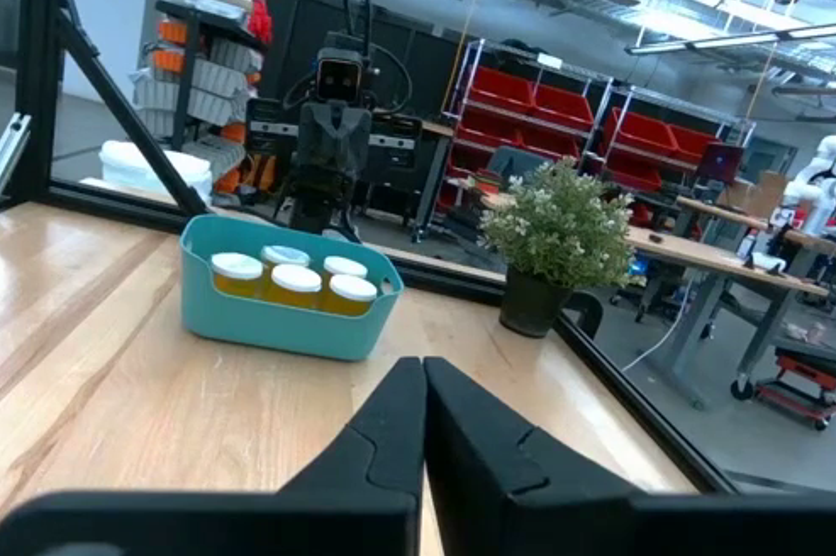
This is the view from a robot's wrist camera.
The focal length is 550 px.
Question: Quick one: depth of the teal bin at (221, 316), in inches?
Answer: About 18 in.

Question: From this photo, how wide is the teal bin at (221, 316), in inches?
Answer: About 7 in.

